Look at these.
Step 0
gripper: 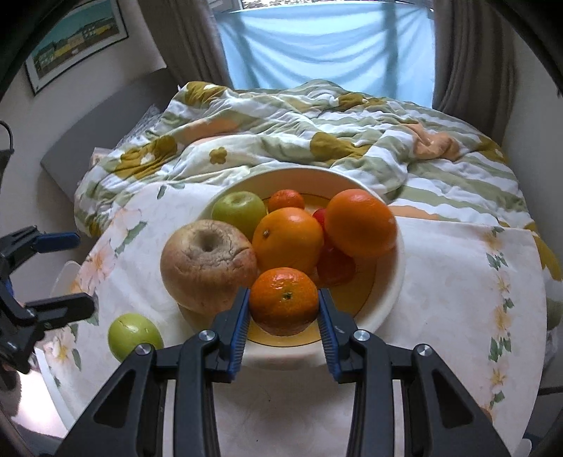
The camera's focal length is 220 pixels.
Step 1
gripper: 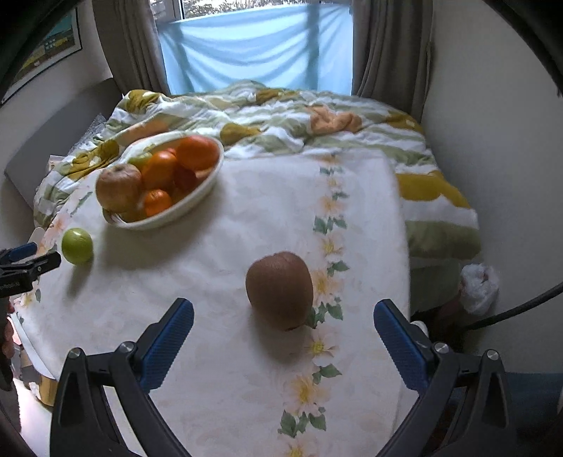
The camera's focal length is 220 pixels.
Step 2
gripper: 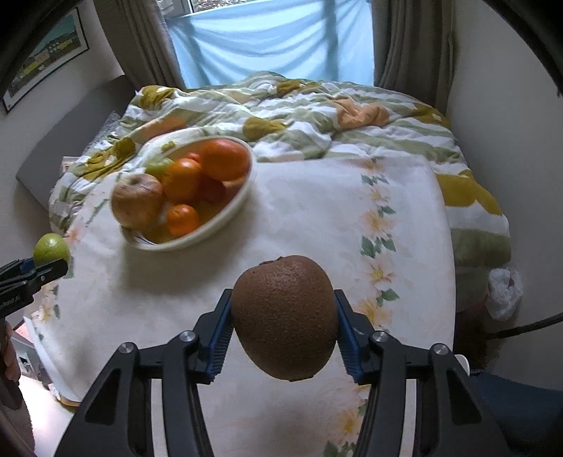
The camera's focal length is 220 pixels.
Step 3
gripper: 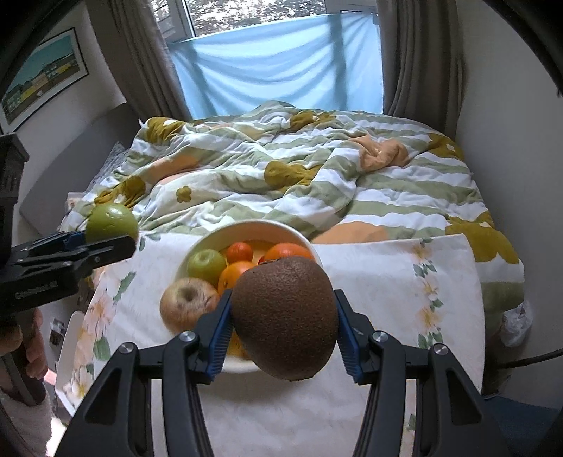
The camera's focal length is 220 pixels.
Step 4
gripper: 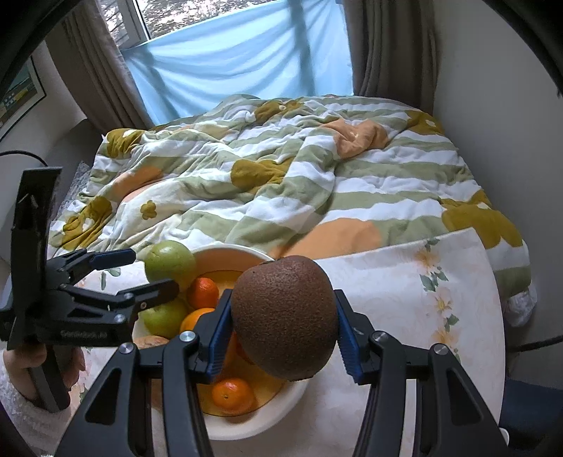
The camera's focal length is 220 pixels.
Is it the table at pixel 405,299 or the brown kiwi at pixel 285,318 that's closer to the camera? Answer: The brown kiwi.
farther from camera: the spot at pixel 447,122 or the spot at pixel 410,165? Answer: The spot at pixel 447,122.
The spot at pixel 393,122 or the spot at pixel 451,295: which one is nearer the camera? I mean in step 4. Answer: The spot at pixel 451,295.
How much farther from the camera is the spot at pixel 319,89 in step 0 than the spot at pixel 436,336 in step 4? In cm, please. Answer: 68 centimetres.
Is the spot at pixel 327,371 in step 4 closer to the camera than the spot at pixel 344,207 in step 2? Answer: Yes.
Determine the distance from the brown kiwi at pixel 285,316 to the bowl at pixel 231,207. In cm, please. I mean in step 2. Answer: Approx. 15 centimetres.
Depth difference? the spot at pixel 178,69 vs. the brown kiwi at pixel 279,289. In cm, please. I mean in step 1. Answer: Approx. 92 centimetres.
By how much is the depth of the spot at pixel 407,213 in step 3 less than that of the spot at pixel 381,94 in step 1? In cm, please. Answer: 46 centimetres.
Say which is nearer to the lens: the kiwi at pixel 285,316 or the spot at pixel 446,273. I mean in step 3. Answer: The kiwi at pixel 285,316.
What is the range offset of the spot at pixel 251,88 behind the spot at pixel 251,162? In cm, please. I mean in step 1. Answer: Approx. 64 centimetres.
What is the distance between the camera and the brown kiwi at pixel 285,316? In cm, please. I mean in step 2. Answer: Approx. 8 centimetres.
